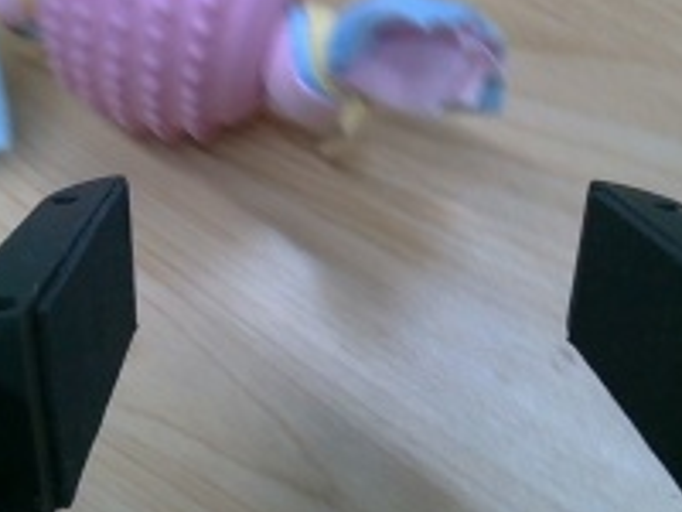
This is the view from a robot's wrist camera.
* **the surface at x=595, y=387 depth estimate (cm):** 15.1
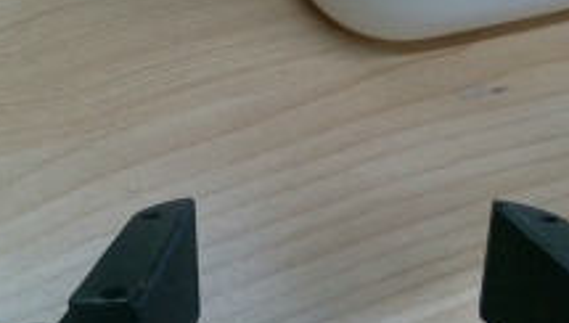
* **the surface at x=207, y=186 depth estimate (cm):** 14.9
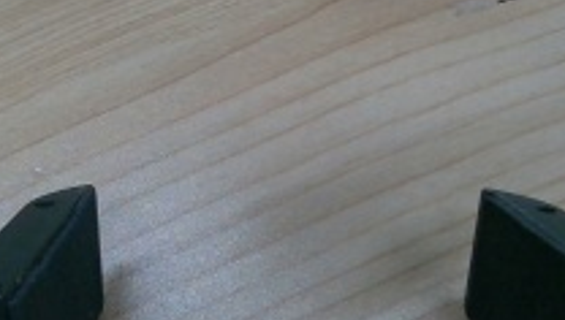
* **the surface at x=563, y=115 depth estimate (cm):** 13.4
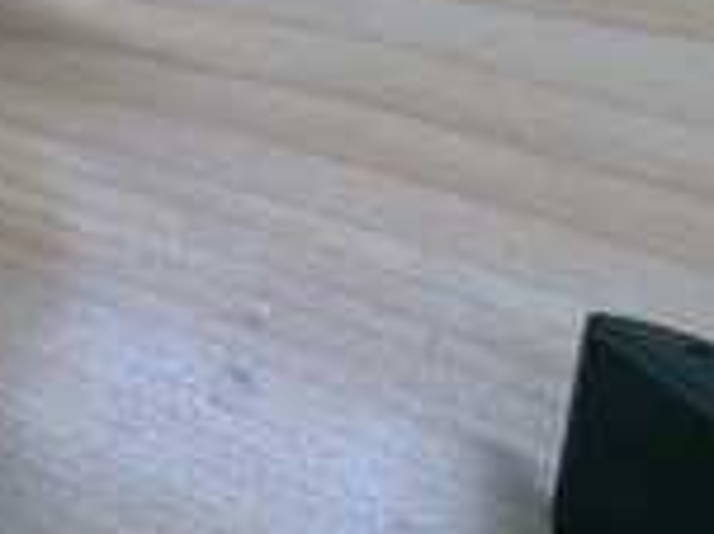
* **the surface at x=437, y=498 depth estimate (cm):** 10.7
